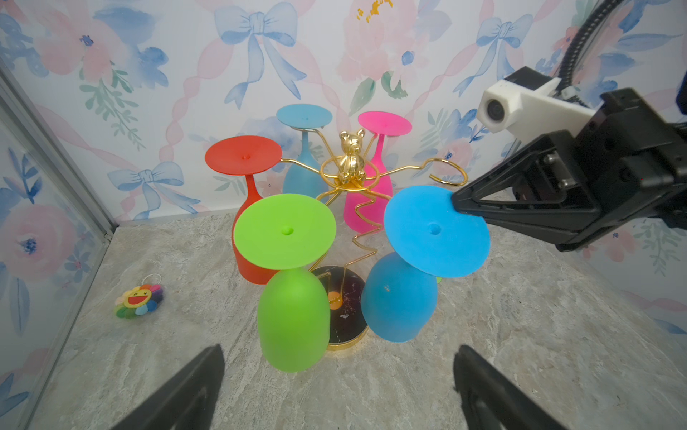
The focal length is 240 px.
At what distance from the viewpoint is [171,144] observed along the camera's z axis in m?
0.52

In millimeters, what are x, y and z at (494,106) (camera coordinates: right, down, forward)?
(146, -100, 225)

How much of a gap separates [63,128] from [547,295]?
3.384 feet

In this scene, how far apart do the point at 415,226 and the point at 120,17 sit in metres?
0.54

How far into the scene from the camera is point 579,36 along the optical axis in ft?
2.01

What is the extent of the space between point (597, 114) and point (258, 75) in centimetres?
51.1

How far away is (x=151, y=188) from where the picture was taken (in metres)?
0.56

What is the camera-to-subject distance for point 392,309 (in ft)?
0.77

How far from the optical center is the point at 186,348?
0.40 meters

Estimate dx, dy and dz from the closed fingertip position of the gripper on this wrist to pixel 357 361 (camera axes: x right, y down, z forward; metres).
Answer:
(0.035, 0.173, 0.317)

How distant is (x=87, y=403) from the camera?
0.34 m

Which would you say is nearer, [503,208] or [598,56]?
[503,208]

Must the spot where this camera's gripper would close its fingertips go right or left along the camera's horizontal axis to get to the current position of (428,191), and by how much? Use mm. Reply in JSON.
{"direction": "right", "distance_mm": 74}

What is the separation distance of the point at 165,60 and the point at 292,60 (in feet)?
0.74

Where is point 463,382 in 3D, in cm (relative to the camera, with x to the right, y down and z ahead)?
(4.5, 5.4, 8.7)

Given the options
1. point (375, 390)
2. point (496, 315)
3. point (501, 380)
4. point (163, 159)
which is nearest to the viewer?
point (501, 380)

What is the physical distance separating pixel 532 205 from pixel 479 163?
2.527 feet

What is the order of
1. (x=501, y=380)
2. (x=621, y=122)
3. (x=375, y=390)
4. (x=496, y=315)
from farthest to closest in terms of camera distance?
(x=496, y=315) → (x=375, y=390) → (x=621, y=122) → (x=501, y=380)

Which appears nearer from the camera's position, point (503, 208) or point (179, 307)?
point (503, 208)

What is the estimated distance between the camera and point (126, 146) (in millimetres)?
495

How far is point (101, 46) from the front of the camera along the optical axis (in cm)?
39.5

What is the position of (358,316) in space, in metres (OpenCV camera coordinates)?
(0.038, 0.164, 0.445)

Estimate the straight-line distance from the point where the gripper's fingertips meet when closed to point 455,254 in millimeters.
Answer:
111

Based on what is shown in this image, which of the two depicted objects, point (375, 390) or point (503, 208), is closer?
point (503, 208)

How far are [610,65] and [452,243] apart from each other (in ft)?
2.67

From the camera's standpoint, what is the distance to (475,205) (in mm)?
183

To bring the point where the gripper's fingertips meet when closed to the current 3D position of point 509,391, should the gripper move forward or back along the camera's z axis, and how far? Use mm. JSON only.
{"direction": "back", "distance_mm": 25}
